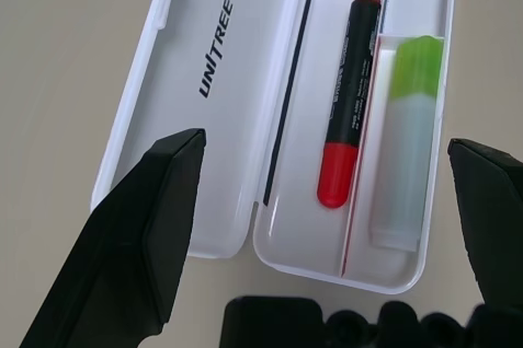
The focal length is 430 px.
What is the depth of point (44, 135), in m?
0.295
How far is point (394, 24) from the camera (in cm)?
25.4
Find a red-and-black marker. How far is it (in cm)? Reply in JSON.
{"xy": [340, 150], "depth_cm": 22.4}
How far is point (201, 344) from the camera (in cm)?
22.3
